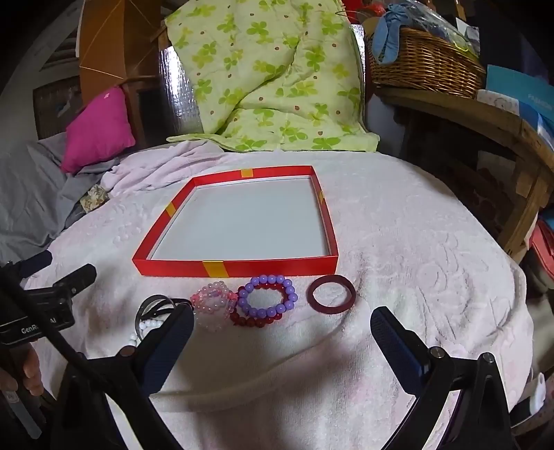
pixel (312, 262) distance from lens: 22.7 cm.
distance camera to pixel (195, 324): 20.1 cm.
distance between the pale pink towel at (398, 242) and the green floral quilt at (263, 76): 84.1 cm.
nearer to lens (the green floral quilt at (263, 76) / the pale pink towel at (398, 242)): The pale pink towel.
